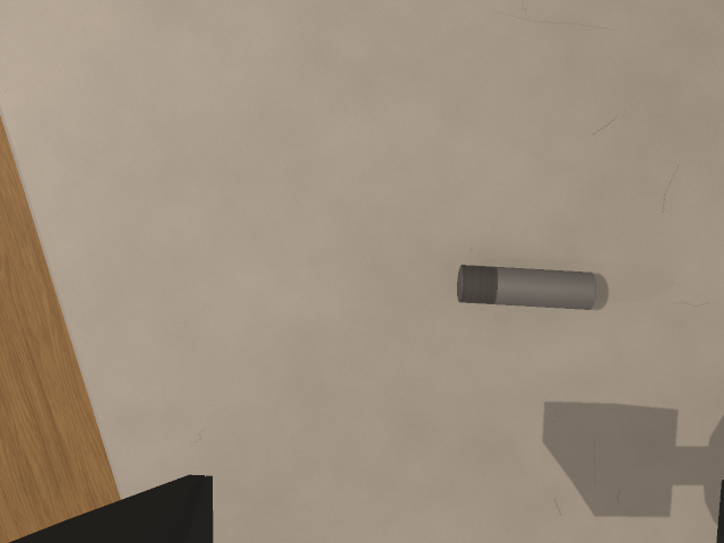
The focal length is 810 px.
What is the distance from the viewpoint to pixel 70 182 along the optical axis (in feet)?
0.998

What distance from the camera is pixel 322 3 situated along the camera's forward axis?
296mm

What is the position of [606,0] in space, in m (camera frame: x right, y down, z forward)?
(0.090, -0.100, 0.298)

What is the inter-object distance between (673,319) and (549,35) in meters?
0.119

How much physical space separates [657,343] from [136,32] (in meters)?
0.231

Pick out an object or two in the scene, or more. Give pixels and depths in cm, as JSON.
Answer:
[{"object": "battery", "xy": [526, 287], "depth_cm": 29.7}]

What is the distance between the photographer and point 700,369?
31.7 centimetres

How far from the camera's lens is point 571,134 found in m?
0.304

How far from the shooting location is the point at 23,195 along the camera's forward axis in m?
1.076

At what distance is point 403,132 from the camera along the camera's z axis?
0.303 meters

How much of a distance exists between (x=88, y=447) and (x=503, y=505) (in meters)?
0.926

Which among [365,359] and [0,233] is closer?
[365,359]

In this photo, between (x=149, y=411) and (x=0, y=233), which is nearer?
(x=149, y=411)

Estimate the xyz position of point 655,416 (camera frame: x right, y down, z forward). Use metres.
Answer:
(0.117, 0.058, 0.320)

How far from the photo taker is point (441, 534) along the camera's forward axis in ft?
1.067

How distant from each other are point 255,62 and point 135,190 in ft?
0.217

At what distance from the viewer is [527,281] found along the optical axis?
11.73 inches
